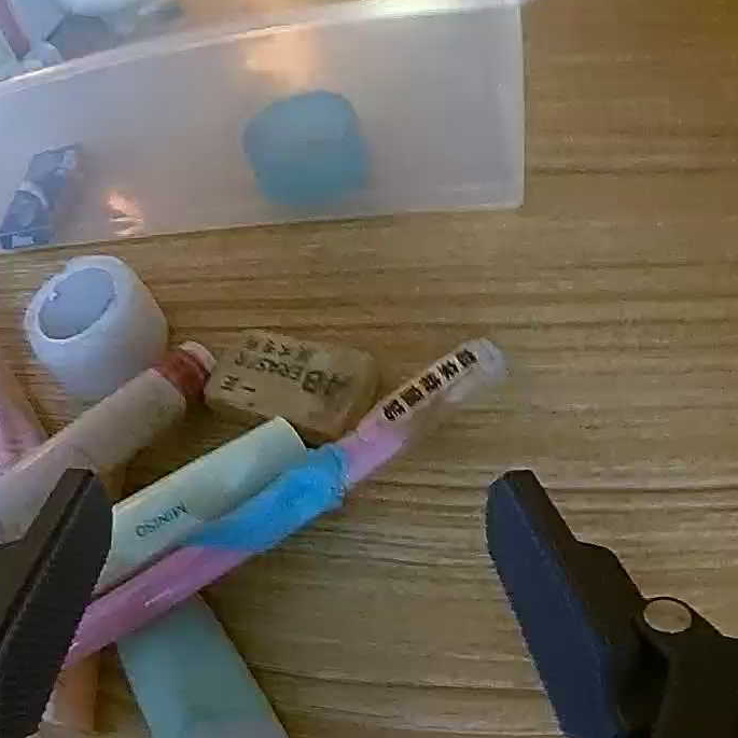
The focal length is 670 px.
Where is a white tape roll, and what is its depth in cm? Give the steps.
Location: (94, 323)
Opposite edges: (40, 362), (146, 289)
Apparent size = √((146 − 40)² + (362 − 289)²) = 129 px
Actual size ≈ 3.6 cm
Distance = focal length × actual size ÷ apparent size = 670 × 3.6 ÷ 129 = 18.7 cm
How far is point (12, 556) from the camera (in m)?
0.084
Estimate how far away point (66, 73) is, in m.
0.170
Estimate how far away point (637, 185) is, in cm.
18.3
